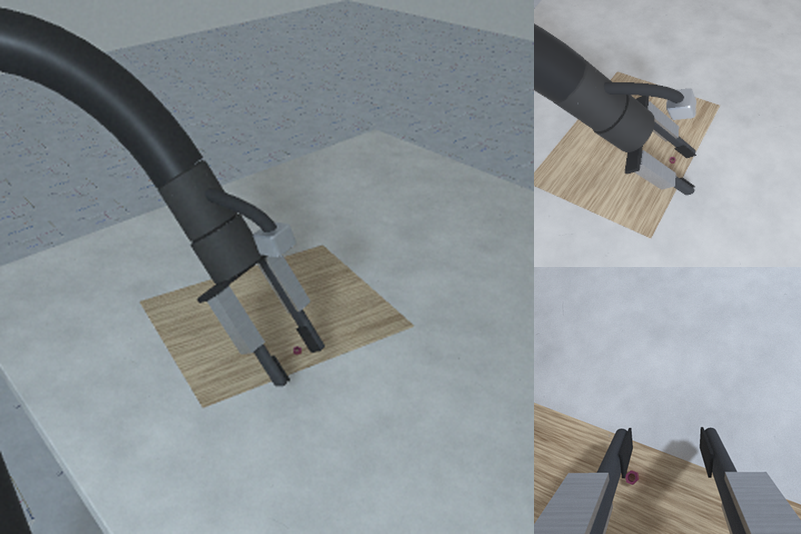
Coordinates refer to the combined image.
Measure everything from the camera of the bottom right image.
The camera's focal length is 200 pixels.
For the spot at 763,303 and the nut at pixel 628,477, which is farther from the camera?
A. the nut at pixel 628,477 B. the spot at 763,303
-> B
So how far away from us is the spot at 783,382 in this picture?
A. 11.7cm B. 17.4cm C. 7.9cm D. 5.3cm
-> B
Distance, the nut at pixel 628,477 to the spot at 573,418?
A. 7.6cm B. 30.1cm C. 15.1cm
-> A
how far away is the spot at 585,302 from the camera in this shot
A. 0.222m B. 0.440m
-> A
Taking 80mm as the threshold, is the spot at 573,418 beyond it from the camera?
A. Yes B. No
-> A
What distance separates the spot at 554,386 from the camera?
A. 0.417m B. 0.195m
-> B
